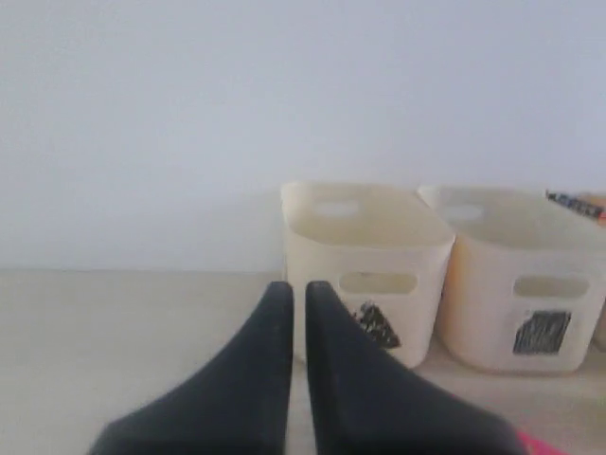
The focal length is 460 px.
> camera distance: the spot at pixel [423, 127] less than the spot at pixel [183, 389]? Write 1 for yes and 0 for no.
0
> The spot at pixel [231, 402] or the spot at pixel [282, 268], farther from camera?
The spot at pixel [282, 268].
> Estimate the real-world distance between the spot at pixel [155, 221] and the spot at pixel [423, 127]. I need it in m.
0.41 metres.
